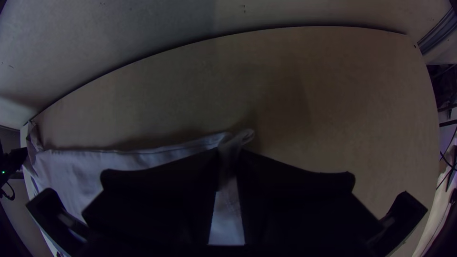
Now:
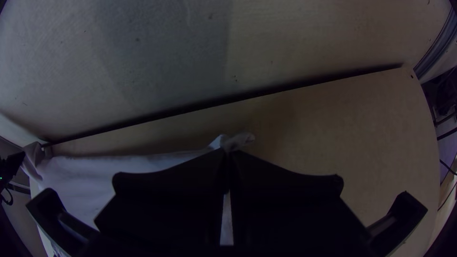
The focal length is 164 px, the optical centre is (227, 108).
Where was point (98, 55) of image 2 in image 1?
out of view
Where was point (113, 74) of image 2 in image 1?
[108, 2]
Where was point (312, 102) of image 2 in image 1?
[324, 43]
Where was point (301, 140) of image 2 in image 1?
[315, 77]
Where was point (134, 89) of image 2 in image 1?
[130, 19]
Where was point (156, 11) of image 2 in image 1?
out of view
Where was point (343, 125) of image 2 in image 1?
[356, 70]
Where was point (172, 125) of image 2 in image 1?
[169, 60]
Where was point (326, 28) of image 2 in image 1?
out of view
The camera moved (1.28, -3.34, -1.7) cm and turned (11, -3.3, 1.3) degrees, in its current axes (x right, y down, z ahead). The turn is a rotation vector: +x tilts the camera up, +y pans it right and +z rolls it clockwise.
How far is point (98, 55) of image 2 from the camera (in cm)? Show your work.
Same point in image 1: out of view, so can't triangulate
Estimated depth ≈ 9.4 cm
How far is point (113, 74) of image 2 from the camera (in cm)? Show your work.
Same point in image 1: (108, 2)
Lens distortion: too large to triangulate
Estimated depth ≈ 11.7 cm
